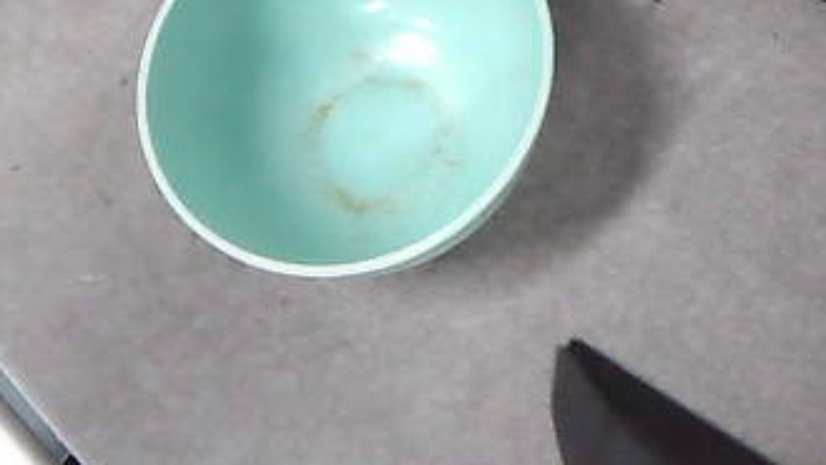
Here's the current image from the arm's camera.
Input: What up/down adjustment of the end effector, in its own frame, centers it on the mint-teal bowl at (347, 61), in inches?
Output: 1.9 inches down
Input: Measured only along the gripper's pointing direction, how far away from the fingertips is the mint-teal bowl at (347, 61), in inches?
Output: 9.8 inches
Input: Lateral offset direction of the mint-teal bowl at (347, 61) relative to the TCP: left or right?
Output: Right
